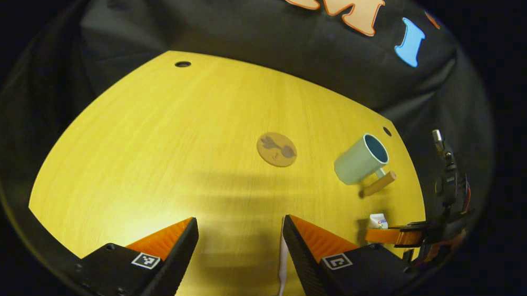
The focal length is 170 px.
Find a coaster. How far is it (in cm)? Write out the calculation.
Location: (276, 149)
Opposite edges: (257, 142), (296, 157)
Size in pixels = √((296 - 257)² + (157 - 142)²) = 42 px
Actual size ≈ 8.3 cm
Depth = focal length × actual size / size in pixels = 170 × 8.3 / 42 = 33.6 cm
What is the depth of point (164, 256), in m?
0.072
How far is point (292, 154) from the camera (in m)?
0.317
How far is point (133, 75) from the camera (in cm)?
35.8
